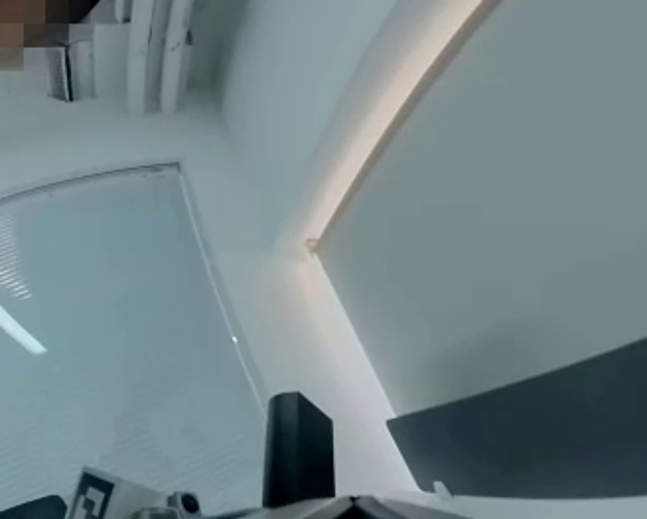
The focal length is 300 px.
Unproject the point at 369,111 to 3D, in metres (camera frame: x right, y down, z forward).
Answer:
(0.123, -0.430, 0.856)

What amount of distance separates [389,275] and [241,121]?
1.07m

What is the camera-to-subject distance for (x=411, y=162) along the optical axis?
0.82 m

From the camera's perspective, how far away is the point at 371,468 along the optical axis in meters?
0.86

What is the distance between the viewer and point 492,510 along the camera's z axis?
402 mm

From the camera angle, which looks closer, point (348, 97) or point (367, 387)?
point (348, 97)

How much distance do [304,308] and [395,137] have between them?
0.69 m

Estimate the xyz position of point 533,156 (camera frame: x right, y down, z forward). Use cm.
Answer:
(41.5, -23.5, 53.8)

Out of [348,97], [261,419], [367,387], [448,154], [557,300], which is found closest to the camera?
[557,300]

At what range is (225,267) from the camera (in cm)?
116.9

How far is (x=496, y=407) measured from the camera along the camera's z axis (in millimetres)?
436

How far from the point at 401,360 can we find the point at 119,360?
3.079 ft

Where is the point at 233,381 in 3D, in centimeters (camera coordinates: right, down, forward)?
(-31.5, 40.0, 93.7)

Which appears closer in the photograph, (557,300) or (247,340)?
(557,300)

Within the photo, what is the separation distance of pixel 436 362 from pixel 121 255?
1.19 metres

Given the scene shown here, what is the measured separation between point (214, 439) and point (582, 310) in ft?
3.45

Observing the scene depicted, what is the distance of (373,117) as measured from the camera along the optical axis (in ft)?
2.88

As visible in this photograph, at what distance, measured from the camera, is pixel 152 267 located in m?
1.09

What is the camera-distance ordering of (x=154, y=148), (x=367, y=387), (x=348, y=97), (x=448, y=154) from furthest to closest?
(x=154, y=148)
(x=367, y=387)
(x=348, y=97)
(x=448, y=154)

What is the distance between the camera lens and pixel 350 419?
0.95m

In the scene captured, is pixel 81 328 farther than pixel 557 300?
Yes

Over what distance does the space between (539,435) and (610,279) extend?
325 mm

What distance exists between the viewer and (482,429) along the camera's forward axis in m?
0.46
